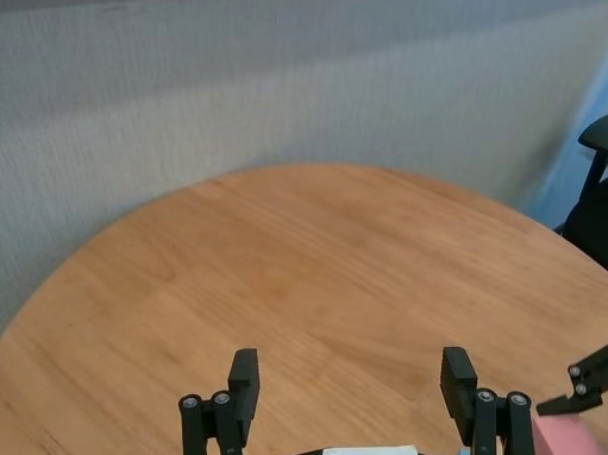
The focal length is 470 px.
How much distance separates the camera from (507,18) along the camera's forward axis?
2.540 ft

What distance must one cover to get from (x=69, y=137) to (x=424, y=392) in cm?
38.9

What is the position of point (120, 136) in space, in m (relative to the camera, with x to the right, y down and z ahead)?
(-0.183, -0.092, 0.474)

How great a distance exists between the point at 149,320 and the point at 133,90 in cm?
22.0

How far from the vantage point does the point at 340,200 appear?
21.83 inches

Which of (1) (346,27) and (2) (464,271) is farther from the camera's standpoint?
(1) (346,27)

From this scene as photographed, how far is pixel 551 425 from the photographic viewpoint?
24.0 centimetres

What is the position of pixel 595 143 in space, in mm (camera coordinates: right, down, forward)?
(680, -197, 1059)

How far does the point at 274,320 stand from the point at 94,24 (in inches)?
11.70

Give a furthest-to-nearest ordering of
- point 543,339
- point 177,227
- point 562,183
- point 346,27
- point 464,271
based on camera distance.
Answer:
point 562,183 > point 346,27 > point 177,227 > point 464,271 > point 543,339

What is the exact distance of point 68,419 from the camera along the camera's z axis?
33.5 cm

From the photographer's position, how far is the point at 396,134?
2.500 ft

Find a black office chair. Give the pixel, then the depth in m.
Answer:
(605, 141), 1.065 m

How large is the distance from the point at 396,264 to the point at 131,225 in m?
0.282

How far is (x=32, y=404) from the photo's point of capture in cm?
34.3

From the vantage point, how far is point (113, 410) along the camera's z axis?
13.46 inches

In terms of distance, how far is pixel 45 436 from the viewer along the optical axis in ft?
1.067

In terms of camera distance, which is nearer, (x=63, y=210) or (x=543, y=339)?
(x=543, y=339)
